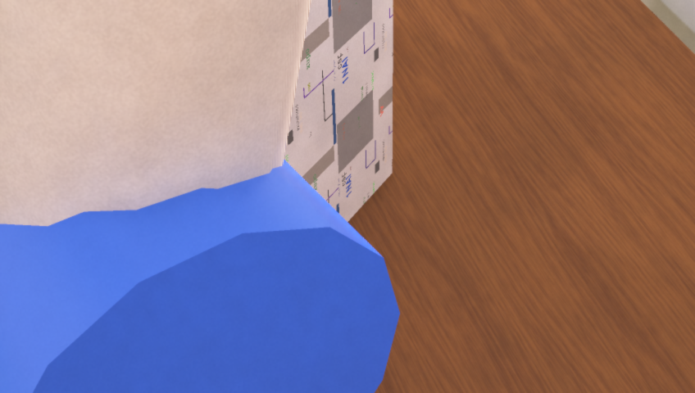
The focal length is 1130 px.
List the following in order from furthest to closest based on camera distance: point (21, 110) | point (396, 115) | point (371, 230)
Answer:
point (396, 115)
point (371, 230)
point (21, 110)

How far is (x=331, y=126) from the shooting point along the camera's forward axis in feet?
1.627

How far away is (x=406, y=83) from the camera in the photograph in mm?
629

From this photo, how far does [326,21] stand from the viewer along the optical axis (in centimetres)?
45.8

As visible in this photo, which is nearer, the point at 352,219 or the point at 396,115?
the point at 352,219

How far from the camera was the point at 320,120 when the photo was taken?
1.590 feet

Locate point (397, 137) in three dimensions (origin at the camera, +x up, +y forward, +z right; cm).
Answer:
(3.1, 59.5, 2.7)

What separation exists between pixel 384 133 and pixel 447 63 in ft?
0.365

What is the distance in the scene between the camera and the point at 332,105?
489 millimetres

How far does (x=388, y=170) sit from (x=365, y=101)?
62 mm

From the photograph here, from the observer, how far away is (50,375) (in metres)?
0.218

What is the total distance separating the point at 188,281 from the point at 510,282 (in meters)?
0.311

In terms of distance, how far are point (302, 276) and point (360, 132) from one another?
0.922ft

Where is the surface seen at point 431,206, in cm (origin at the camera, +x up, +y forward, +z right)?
(-0.5, 55.6, 4.1)

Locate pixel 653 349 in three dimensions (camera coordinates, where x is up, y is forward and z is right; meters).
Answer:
(-0.066, 0.487, 0.132)

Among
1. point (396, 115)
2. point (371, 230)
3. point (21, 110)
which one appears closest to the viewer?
point (21, 110)

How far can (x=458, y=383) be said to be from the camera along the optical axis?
1.563 ft

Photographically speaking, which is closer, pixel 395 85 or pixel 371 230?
pixel 371 230

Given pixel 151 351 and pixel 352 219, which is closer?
pixel 151 351

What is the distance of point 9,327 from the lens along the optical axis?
0.741 feet

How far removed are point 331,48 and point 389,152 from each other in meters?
0.103

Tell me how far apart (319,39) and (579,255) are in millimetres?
167

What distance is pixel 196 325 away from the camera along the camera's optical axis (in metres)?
0.235
